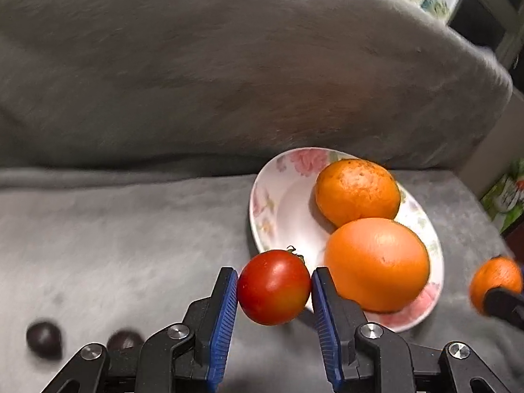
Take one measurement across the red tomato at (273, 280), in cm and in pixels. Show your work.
Real size ≈ 3.1 cm
Edge pixels: (270, 250), (278, 324)
Size in pixels = sqrt((278 - 270)^2 + (324 - 250)^2) = 74 px
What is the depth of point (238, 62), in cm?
16.9
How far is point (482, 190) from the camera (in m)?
0.643
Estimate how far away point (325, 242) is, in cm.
23.5
